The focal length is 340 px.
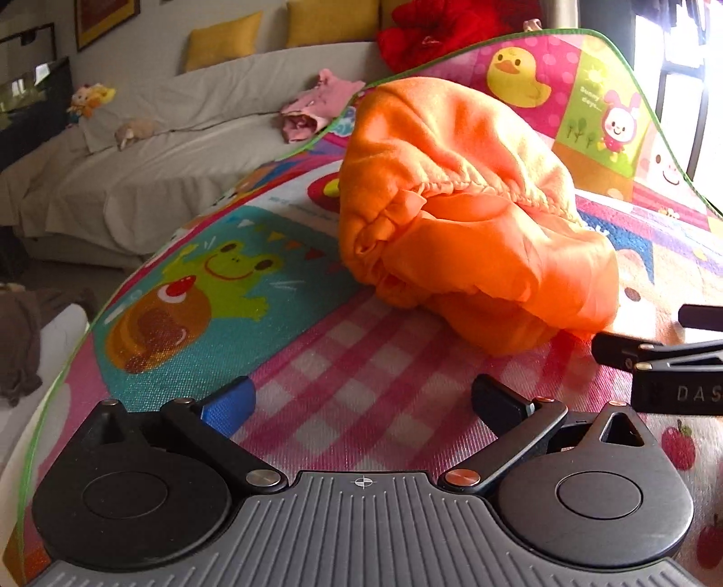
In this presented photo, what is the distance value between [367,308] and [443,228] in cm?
7.5

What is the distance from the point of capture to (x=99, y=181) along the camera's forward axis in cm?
87.5

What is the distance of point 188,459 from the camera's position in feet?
0.200

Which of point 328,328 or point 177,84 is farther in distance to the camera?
point 177,84

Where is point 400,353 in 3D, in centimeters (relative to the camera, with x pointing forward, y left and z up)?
(17.4, -2.0, -3.0)

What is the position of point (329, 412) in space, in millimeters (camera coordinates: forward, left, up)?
(150, 15, -54)

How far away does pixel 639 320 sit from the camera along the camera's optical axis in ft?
0.595

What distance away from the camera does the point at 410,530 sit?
0.152ft

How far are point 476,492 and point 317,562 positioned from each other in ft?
0.116

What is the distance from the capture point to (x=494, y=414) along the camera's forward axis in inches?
4.55

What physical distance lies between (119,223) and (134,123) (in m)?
0.709

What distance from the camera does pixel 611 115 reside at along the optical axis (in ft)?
1.411

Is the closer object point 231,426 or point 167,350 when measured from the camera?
point 231,426

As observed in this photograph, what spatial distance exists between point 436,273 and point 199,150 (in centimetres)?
98.4

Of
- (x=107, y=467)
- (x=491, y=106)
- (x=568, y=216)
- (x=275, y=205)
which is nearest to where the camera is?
(x=107, y=467)

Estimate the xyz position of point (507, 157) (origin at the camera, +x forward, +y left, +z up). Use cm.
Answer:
(19.3, -9.5, 9.1)

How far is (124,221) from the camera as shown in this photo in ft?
2.894

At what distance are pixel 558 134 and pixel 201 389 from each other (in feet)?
2.135

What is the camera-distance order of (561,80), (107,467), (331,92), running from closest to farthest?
(107,467), (561,80), (331,92)

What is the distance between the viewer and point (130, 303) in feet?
0.726

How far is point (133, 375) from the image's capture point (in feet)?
0.522

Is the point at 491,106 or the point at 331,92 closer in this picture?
the point at 491,106

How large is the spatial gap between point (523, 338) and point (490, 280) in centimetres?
3.9
